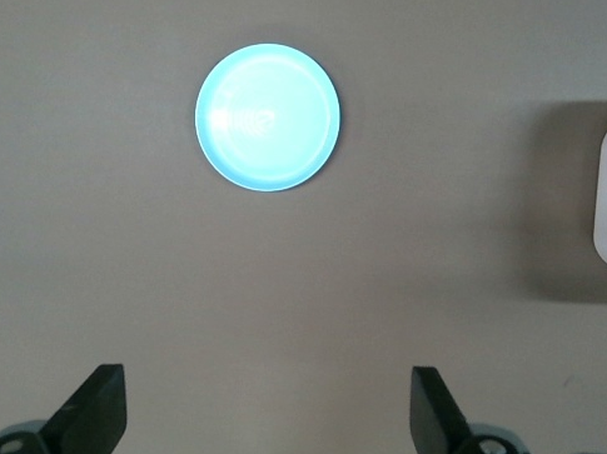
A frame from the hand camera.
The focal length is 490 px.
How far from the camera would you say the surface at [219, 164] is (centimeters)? 63.0cm from the camera.
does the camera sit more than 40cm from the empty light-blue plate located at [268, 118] yep
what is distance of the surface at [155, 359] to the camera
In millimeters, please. Roughly 685mm from the viewpoint.
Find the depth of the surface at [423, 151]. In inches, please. Depth: 24.5in.
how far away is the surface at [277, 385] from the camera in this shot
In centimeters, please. It's about 67.9cm away.
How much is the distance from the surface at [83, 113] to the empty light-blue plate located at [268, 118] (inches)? Best guess: 10.0in.
